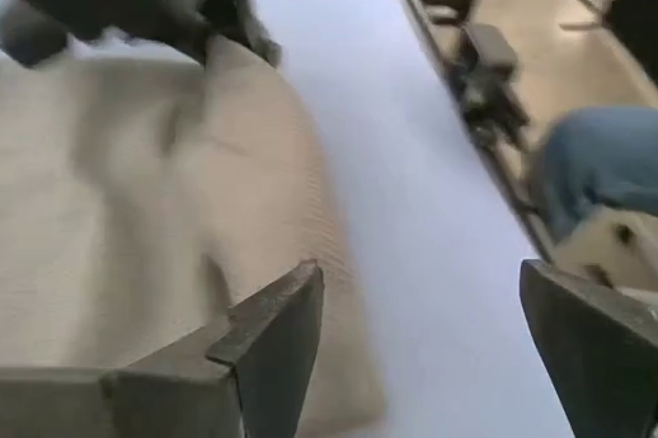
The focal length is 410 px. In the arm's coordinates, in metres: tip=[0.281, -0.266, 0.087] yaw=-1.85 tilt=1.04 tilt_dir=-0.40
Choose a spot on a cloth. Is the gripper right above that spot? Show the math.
Cloth: pixel (147, 177)
Going straight down, the gripper lands at: (369, 379)
Offset right in the image ≈ -0.121 m
Offset up in the image ≈ 0.099 m
Image right, in the arm's axes = (cos(yaw), sin(yaw)) = (cos(-1.85), sin(-1.85)) = (-0.276, -0.961)
Image up, in the arm's axes = (-sin(yaw), cos(yaw)) = (0.961, -0.276)
Move = offset right × image right + offset up × image up = -0.121 × (-0.276, -0.961) + 0.099 × (0.961, -0.276) = (0.129, 0.089) m
New position = tip + move = (0.281, -0.266) + (0.129, 0.089) = (0.410, -0.177) m
Length of the move = √(0.129² + 0.089²) = 0.157 m
Lined up (within 0.02 m)? 0.157 ≥ 0.02, so no
